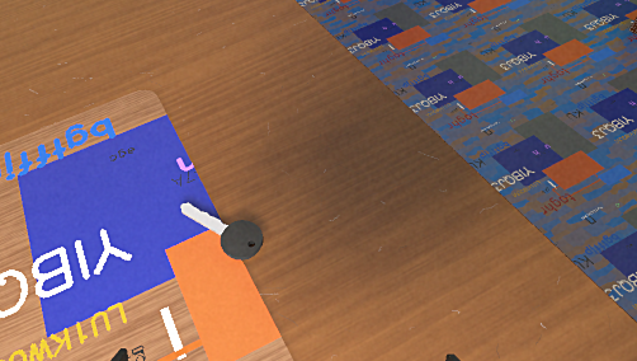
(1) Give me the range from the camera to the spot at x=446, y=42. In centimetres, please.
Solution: 158.2 cm.
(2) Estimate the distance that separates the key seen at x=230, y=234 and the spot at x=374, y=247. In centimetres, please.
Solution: 7.8 cm.
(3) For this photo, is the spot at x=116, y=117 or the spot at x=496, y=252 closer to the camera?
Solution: The spot at x=496, y=252.
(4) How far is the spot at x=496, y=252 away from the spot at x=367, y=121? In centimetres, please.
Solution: 11.1 cm.
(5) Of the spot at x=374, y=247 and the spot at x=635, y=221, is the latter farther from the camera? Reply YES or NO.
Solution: YES.
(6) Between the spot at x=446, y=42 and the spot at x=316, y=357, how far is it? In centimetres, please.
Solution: 151.6 cm.
